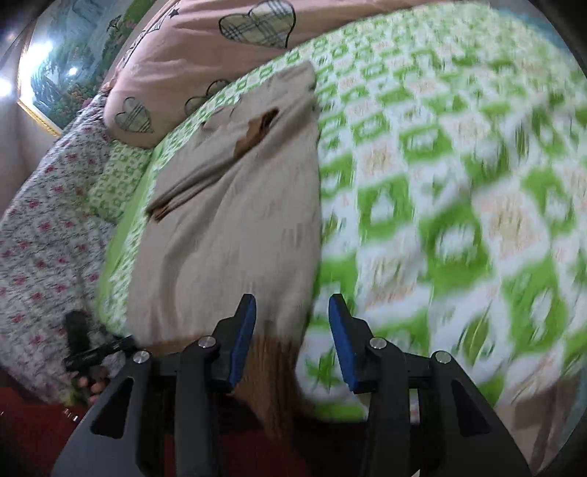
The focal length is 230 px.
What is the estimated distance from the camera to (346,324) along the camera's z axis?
0.086m

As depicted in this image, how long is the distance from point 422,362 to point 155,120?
2.973ft

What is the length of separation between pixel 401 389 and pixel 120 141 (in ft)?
3.676

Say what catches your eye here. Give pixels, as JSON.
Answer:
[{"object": "sweater", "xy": [227, 227]}, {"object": "grey floral blanket", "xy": [44, 235]}]

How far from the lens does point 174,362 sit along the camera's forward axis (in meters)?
0.065

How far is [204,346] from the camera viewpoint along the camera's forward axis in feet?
0.232

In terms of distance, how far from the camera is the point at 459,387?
0.150 ft

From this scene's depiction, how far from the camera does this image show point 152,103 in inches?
21.32

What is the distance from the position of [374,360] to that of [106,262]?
786mm

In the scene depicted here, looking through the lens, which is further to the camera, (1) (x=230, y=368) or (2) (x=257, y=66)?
(2) (x=257, y=66)

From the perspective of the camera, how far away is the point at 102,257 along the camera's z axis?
0.611 m

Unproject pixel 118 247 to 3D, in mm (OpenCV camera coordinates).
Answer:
(-499, 18, 504)

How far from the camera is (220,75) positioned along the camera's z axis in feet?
1.573

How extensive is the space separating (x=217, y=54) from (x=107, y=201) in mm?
680

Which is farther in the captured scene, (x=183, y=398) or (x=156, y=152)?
(x=156, y=152)

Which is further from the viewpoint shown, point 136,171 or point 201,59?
point 136,171

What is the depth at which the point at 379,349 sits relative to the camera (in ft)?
0.224

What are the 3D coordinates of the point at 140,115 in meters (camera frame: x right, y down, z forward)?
(-0.553, -0.457, 0.582)
